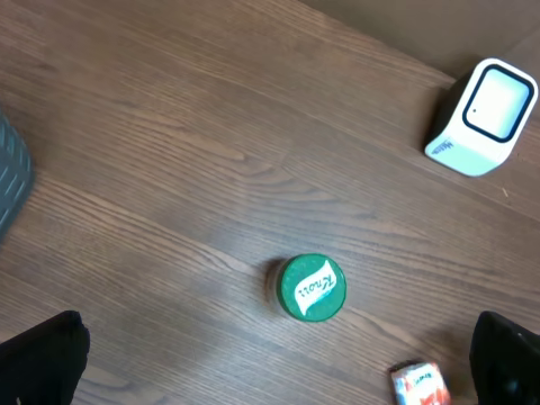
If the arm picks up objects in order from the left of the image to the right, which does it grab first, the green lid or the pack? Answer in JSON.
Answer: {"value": "the green lid"}
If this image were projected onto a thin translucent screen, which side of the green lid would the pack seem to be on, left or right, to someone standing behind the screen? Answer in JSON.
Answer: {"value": "left"}
